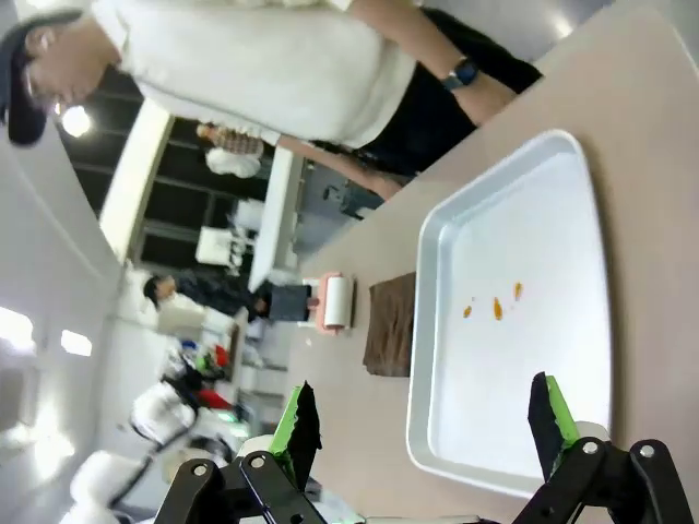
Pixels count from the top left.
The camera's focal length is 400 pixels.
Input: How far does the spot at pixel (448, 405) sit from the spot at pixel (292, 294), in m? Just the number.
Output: 0.446
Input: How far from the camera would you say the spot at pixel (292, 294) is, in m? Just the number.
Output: 0.824
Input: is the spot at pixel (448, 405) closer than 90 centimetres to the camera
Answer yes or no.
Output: yes
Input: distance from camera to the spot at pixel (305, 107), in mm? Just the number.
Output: 646
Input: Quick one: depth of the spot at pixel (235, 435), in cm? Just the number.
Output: 224.0
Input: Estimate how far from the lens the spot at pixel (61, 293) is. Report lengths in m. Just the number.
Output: 3.080
